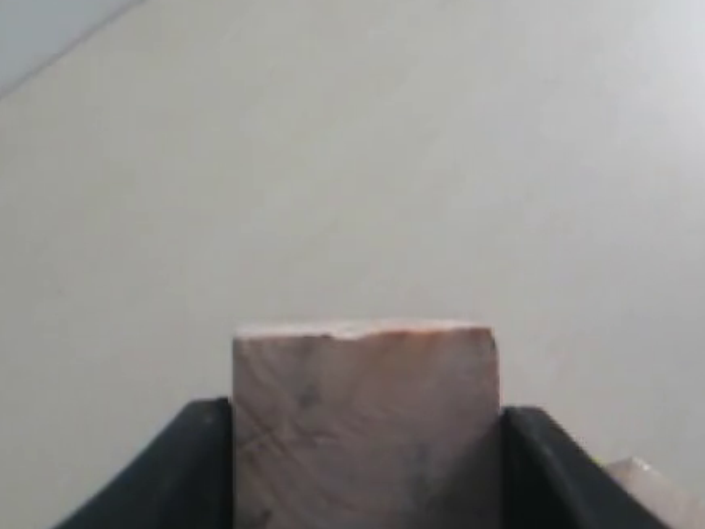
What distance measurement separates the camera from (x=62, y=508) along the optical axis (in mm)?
411

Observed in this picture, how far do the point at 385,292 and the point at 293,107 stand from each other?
0.14 metres

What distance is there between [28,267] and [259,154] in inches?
5.83

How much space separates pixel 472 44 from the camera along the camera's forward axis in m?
0.54

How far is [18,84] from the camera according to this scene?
49.2 cm

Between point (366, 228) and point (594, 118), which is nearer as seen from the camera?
point (366, 228)

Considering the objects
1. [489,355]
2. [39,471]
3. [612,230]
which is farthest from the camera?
[612,230]

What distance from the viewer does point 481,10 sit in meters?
0.55

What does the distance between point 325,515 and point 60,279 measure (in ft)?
1.32

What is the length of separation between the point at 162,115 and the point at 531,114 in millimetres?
238

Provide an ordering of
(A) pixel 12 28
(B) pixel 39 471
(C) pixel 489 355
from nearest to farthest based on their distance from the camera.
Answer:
(C) pixel 489 355, (B) pixel 39 471, (A) pixel 12 28

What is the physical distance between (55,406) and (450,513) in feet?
1.26

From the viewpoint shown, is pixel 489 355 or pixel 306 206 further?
pixel 306 206

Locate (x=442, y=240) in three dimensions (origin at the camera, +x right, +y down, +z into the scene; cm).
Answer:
(5.5, -1.5, 48.5)

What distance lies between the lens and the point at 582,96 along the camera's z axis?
53.2 cm

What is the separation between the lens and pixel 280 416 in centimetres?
11.1

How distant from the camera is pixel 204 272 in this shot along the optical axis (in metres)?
0.46

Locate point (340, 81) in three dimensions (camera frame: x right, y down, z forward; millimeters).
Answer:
(-8, -119, 517)

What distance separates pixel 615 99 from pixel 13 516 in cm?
43.8

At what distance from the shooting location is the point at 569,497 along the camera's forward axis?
0.294ft

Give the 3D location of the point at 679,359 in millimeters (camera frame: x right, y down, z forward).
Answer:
(194, 57, 473)

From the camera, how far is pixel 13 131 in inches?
18.95

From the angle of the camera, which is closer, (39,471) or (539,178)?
(39,471)
